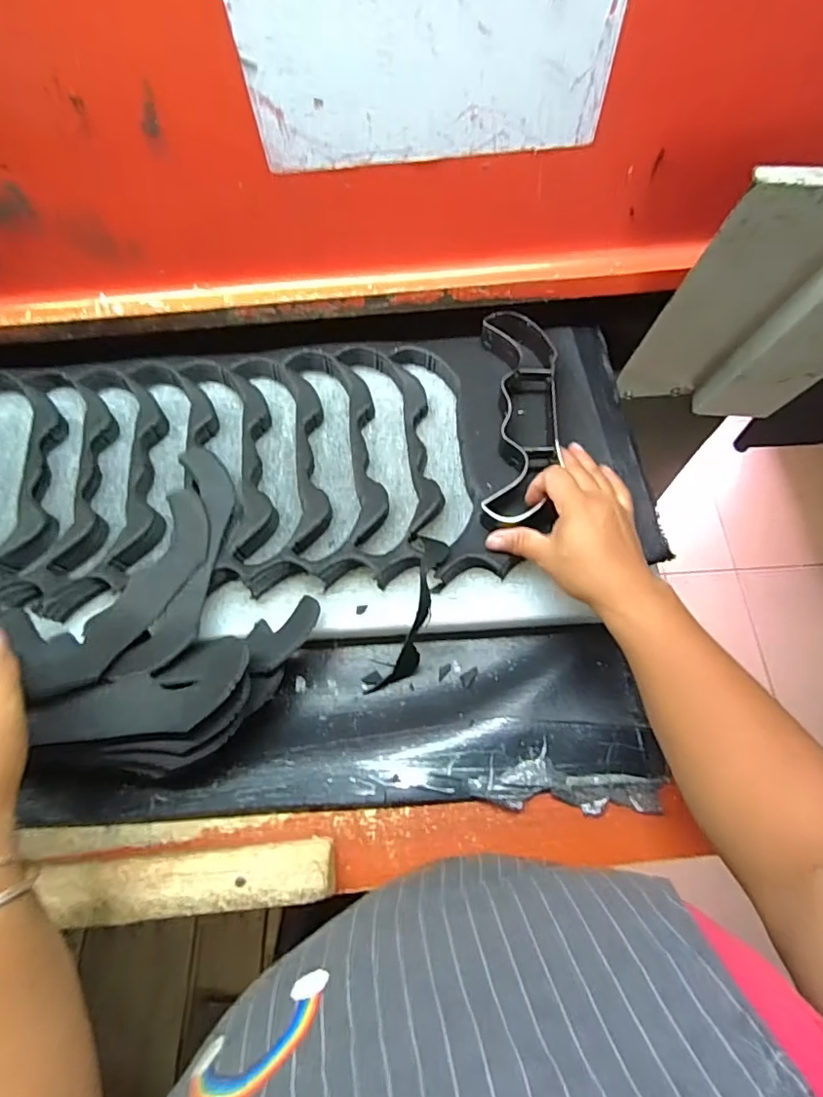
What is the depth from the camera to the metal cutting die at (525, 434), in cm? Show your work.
Opposite edges: (520, 313), (519, 525)
Real span across the line of sight ~ 19.6 cm
Span in pixels = sqrt((520 - 519)**2 + (525 - 313)**2) = 212 px
Focal length ~ 550 px
Distance = focal length * real span / span in pixels = 550 * 19.6 / 212 = 50.8 cm
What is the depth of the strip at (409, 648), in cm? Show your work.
Opposite edges: (438, 541), (377, 692)
Real span across the line of sight ~ 14.4 cm
Span in pixels = sqrt((438 - 377)**2 + (692 - 541)**2) = 163 px
Distance = focal length * real span / span in pixels = 550 * 14.4 / 163 = 48.6 cm
